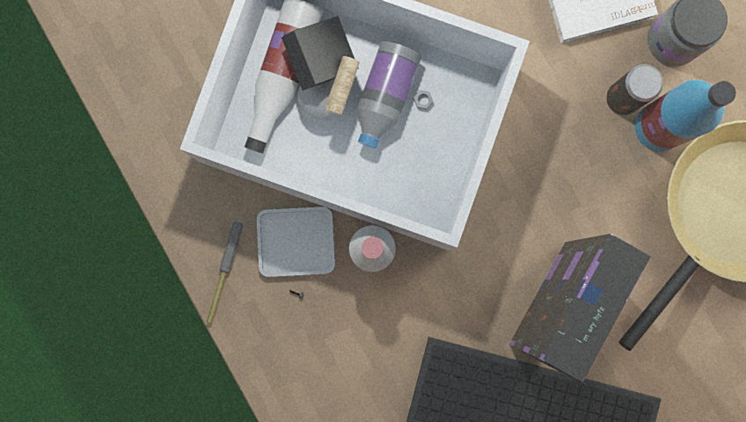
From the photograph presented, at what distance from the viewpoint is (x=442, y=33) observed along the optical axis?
5.070 ft

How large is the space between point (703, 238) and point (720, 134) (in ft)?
0.52

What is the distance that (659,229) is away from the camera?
162.7 cm

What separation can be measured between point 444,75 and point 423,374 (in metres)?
0.45

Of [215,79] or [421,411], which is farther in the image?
[421,411]

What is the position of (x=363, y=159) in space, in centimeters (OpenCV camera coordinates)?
(-1.4, -7.8, 163.0)

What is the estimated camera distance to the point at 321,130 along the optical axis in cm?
163.3

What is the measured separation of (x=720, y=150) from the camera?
1.63 metres

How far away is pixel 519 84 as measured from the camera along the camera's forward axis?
64.59 inches

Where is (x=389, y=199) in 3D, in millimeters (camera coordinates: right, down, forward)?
(25, -18, 1627)

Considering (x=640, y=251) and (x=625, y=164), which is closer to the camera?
(x=640, y=251)

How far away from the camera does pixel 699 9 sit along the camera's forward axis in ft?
4.96

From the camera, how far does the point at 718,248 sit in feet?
5.32

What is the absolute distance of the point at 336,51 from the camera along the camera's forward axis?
1541 mm

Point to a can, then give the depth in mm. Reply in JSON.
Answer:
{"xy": [634, 90], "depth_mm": 1505}

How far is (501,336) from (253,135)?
0.48 metres

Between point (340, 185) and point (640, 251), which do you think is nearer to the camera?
point (640, 251)

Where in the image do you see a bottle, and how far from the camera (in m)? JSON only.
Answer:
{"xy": [372, 249], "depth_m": 1.469}

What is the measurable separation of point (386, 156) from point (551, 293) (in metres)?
0.33
